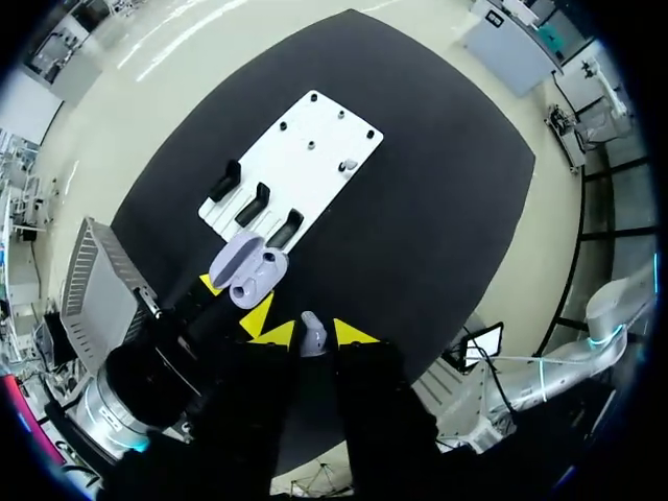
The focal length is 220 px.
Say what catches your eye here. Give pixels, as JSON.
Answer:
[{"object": "earbud", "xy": [311, 329]}]

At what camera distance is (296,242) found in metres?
0.322

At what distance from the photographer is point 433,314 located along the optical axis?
1.066 feet

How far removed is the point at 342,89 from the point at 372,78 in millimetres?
74

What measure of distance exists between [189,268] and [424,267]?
383 millimetres

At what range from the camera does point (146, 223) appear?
1.046 ft

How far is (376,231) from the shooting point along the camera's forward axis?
1.078ft

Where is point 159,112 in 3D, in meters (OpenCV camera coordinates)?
(-0.372, -0.302, 0.334)

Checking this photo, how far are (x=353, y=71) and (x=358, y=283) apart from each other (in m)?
0.410

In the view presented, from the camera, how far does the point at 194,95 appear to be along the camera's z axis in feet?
1.104

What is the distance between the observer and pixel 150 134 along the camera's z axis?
33.0 centimetres

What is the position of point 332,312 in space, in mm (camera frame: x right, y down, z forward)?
(16, 103, 320)

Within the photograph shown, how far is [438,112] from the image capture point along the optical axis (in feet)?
1.132

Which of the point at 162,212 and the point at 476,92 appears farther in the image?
the point at 476,92

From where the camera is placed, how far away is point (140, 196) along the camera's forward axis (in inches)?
12.66

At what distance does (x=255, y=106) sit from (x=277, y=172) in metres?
0.151

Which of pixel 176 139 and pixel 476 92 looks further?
pixel 476 92

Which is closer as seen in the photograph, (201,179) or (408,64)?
(201,179)
